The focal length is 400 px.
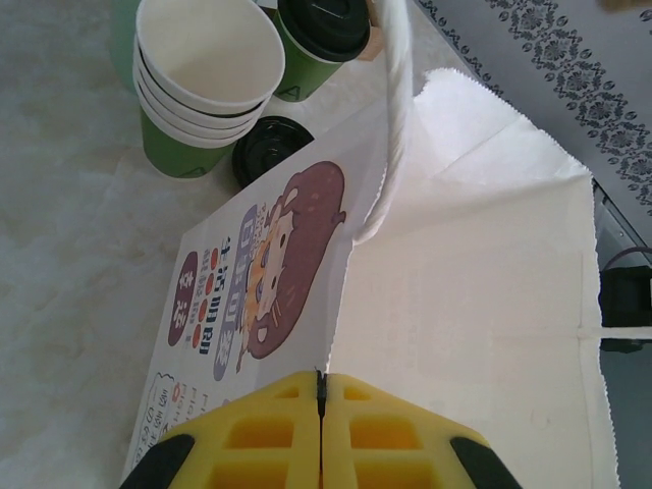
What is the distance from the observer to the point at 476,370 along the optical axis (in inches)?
7.88

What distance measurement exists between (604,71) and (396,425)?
2.333 ft

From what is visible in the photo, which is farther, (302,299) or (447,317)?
(447,317)

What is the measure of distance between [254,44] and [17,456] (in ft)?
1.074

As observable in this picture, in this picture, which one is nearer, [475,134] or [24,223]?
[475,134]

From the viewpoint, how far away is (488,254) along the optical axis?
20.3cm

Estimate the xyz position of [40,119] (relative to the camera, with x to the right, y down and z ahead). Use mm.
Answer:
(-231, -106, 328)

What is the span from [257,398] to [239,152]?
0.317 m

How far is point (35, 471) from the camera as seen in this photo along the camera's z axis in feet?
0.907

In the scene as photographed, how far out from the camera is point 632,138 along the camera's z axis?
0.617 meters

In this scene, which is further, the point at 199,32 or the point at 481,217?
the point at 199,32

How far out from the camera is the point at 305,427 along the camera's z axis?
67mm

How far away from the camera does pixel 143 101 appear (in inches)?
10.31

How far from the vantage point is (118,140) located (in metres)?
0.353

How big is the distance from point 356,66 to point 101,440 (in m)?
0.475

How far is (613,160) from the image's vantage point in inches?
25.76

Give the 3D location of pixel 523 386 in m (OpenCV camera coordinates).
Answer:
(0.100, 0.068, 0.195)

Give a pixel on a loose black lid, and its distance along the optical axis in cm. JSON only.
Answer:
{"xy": [270, 149], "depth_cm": 39.1}
